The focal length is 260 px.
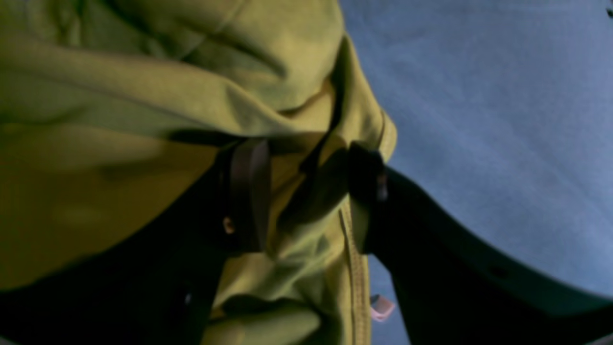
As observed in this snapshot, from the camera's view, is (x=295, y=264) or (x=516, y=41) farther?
(x=516, y=41)

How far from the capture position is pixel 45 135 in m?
0.10

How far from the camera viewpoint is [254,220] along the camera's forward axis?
0.275 feet

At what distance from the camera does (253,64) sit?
10.5 cm

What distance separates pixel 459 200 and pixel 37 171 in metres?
0.19

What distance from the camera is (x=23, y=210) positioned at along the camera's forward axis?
99 millimetres

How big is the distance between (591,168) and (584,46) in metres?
0.07

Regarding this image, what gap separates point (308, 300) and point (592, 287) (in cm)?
17.7

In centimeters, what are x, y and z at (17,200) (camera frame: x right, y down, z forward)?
(-11.1, 1.1, 9.8)

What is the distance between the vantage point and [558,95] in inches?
5.58

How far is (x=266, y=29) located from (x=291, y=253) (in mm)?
89

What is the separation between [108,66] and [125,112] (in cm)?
1.6

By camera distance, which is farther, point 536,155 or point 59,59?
point 536,155

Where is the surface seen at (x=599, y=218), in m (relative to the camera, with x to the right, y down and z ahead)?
(0.173, 0.027, 0.152)

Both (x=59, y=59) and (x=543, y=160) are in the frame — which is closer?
(x=59, y=59)

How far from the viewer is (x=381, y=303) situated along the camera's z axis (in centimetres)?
13.2

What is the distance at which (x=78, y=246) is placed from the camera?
0.10 metres

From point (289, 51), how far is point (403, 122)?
0.217ft

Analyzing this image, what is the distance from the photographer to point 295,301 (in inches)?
4.65

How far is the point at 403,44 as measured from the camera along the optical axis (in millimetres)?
128

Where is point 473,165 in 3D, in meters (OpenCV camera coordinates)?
(0.088, -0.004, 0.139)
